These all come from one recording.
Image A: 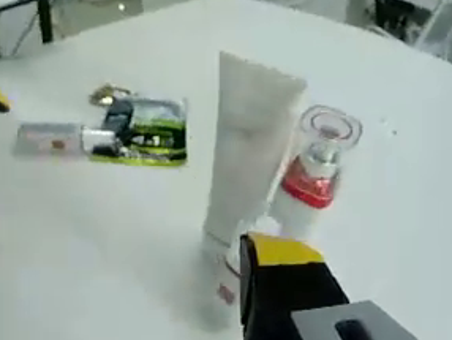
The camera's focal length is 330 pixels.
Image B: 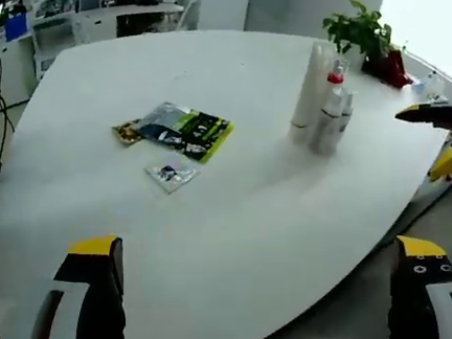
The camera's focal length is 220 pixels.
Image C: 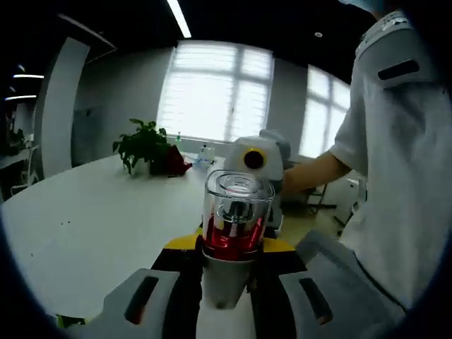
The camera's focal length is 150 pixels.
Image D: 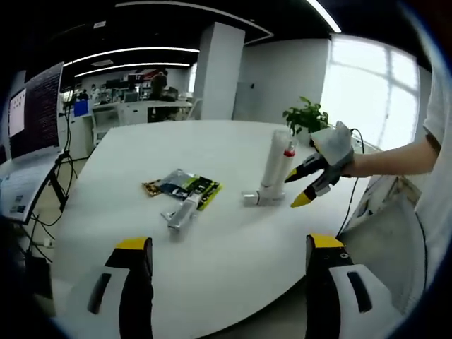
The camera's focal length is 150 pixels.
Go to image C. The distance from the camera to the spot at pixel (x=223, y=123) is 2.295 m.
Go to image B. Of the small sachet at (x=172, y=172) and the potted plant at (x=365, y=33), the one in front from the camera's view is the small sachet.
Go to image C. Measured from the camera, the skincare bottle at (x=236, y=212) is 0.080 m away.
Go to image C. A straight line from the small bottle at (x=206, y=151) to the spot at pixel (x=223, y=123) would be 1.012 m long.
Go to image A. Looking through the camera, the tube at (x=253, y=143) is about 0.222 m away.
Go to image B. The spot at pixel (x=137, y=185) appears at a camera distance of 0.294 m.
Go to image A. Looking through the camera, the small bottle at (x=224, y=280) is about 0.223 m away.
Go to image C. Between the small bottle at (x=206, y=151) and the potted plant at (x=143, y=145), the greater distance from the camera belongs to the small bottle.
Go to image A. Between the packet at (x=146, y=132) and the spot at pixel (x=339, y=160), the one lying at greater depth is the packet at (x=146, y=132).
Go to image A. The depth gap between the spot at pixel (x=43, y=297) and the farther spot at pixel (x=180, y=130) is 0.209 m.
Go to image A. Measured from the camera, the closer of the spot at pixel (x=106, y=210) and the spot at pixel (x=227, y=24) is the spot at pixel (x=106, y=210).
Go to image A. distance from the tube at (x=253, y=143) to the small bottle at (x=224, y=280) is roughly 0.094 m
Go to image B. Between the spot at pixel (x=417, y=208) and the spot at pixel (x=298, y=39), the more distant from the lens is the spot at pixel (x=298, y=39).
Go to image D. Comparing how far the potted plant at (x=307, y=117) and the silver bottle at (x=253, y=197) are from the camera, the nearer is the silver bottle.
